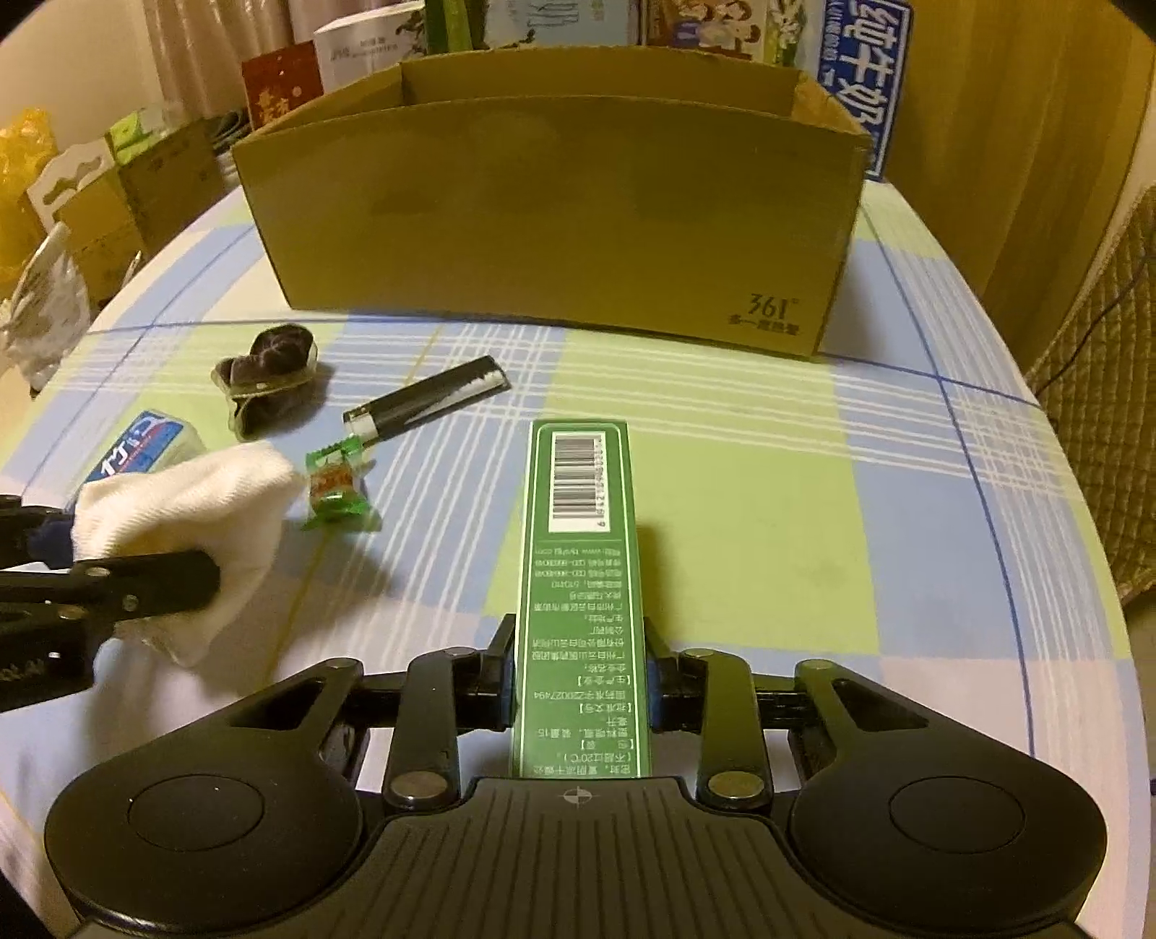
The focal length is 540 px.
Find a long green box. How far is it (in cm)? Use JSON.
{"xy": [579, 654], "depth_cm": 10.4}
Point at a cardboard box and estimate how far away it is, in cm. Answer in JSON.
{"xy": [656, 191], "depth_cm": 21.0}
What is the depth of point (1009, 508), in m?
0.21
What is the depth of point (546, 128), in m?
0.19
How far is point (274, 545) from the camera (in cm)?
16.1
